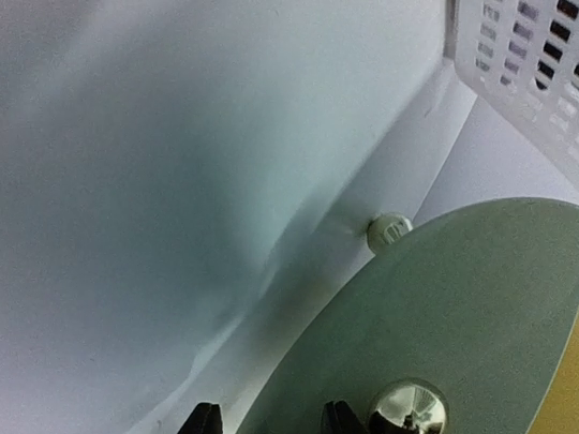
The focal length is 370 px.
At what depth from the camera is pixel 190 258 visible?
0.244 feet

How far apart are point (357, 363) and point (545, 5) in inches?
4.95

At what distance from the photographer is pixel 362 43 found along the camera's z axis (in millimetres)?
91

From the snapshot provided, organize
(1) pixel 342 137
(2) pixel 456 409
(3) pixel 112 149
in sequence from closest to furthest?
(3) pixel 112 149, (2) pixel 456 409, (1) pixel 342 137

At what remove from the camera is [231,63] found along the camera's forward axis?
0.058m

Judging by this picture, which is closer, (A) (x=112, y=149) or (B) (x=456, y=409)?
(A) (x=112, y=149)

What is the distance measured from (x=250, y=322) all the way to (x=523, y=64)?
142mm

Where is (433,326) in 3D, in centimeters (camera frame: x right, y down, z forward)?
(3.7, 2.7, 8.5)

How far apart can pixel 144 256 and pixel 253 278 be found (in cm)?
4.5

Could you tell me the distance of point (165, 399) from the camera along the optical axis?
9.4 cm

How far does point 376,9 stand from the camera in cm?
8.8

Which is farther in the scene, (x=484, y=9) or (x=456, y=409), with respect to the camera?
(x=484, y=9)

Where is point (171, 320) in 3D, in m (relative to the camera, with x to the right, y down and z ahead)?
(-0.027, 0.024, 0.079)

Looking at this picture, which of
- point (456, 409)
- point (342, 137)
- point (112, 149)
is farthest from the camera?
point (342, 137)

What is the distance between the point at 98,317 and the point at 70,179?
0.028m

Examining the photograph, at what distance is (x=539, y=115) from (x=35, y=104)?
170mm

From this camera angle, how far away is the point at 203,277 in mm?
82

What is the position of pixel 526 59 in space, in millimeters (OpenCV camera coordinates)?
(92, -61, 114)

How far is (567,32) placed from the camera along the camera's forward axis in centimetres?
8.8

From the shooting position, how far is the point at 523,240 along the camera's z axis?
8.9cm

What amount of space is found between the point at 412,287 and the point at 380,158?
0.233ft

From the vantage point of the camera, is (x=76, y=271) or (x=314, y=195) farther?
(x=314, y=195)

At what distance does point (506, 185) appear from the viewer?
1.100ft
